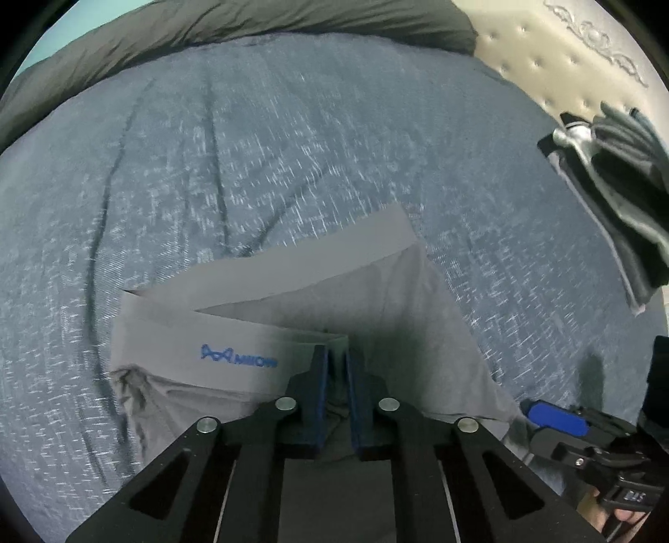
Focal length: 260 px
Would the spot at pixel (360, 351) be more than 20 cm from the camera in this shot? Yes or no? No.
Would you say the spot at pixel (315, 310) lies more than 7 cm from where the camera is? Yes or no? Yes.
Judging from the image, how far is the spot at pixel (460, 305) from the spot at pixel (360, 351)? I need it in centimeters. No need to be exact. Answer in a sentence. The 3D distance between the spot at pixel (460, 305) and the spot at pixel (360, 351) comes to 7 cm.
Work out how far the spot at pixel (169, 129) is from the camera's viewpoint. I need it in centimeters. No need to be exact. Answer in a sentence. The spot at pixel (169, 129) appears at a camera distance of 17 cm.
Could you estimate how far the spot at pixel (216, 364) is from the camera? I need it in centimeters. No need to be exact. Answer in a sentence. The camera sees the spot at pixel (216, 364) at a depth of 10 cm.
Is the spot at pixel (460, 305) less than 5.9 cm out from the lens? Yes or no? No.
